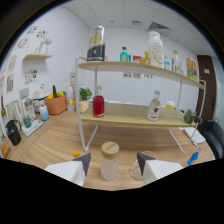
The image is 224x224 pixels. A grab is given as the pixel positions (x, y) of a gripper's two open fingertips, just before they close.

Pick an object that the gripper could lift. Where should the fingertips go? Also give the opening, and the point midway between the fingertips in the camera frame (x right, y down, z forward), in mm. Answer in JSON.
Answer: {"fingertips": [[97, 156], [122, 157]], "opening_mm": 60, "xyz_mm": [-5, 104, 184]}

